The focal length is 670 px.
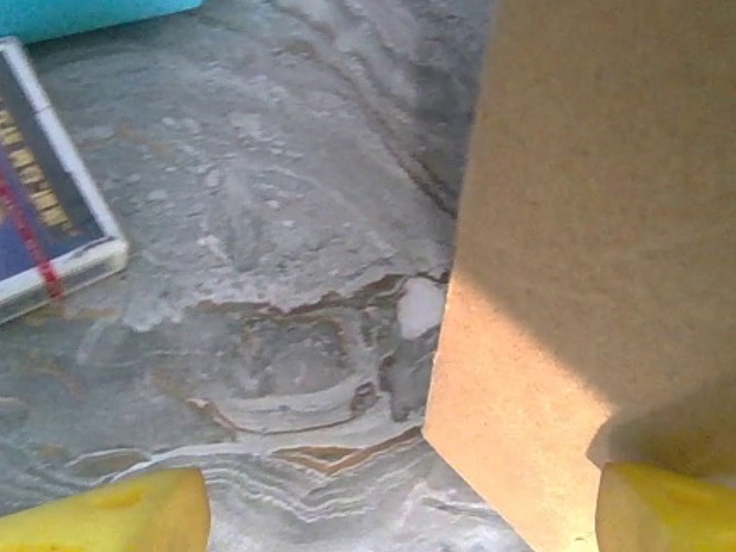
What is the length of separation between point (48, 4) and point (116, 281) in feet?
0.23

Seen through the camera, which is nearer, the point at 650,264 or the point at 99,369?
the point at 650,264

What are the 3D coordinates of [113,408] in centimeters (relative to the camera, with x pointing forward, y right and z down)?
(16.2, -6.1, 3.2)

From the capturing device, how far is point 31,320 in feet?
0.53

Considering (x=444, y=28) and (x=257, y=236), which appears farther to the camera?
(x=444, y=28)

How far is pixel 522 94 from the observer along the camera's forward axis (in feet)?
0.22

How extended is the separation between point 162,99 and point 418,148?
0.262ft

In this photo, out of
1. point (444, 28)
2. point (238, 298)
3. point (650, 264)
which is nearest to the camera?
point (650, 264)

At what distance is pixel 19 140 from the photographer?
0.15 meters

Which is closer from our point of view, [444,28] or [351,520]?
[351,520]

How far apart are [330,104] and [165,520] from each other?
0.15 m

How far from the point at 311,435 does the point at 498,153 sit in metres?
0.12

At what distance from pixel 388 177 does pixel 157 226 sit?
7.1cm

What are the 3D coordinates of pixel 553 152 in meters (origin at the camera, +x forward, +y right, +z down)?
(0.069, 0.020, -0.013)

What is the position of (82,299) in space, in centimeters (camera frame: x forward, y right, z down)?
(16.6, -7.0, 0.6)

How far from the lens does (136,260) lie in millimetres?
174

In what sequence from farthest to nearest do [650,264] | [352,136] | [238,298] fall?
[352,136] > [238,298] > [650,264]

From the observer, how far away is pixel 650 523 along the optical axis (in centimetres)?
7.4

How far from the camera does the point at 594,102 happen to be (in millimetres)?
61

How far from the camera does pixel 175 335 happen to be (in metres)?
0.17

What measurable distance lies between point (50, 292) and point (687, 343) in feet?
0.45

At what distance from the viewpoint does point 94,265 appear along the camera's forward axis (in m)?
0.15

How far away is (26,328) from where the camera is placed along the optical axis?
0.16 metres
